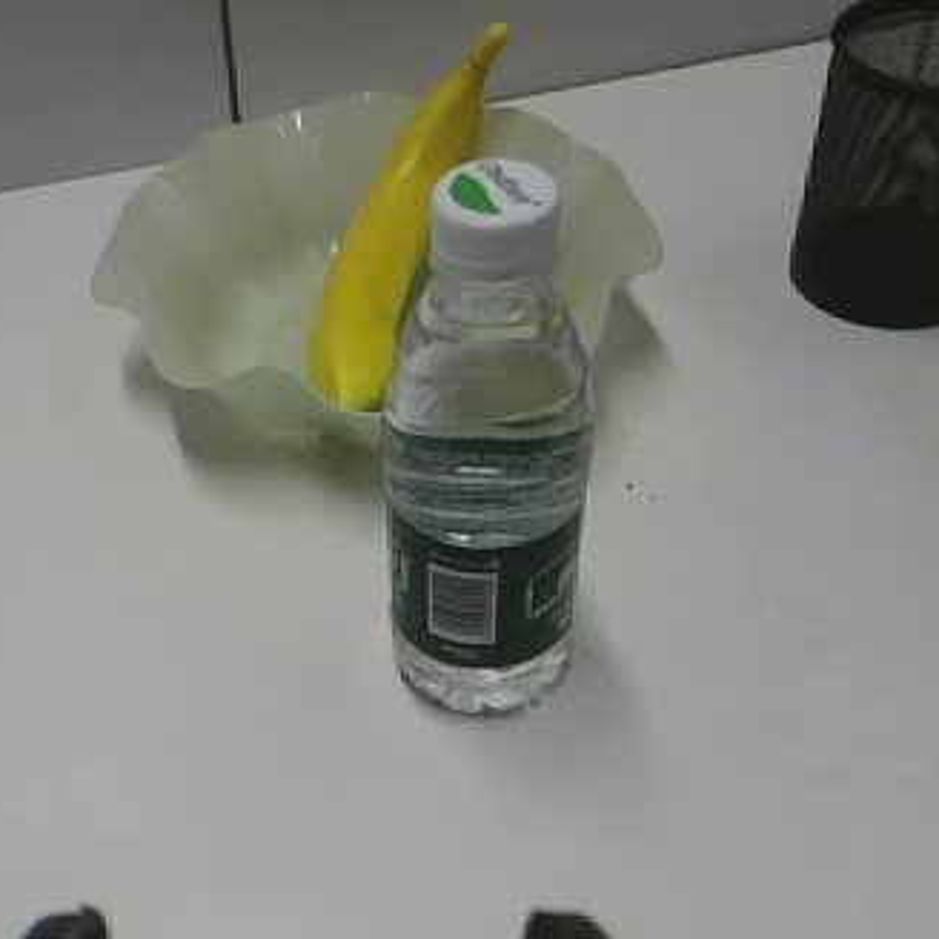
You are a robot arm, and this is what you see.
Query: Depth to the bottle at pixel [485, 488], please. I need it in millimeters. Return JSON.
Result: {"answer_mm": 380}
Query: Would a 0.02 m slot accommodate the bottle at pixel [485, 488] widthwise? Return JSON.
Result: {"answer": false}
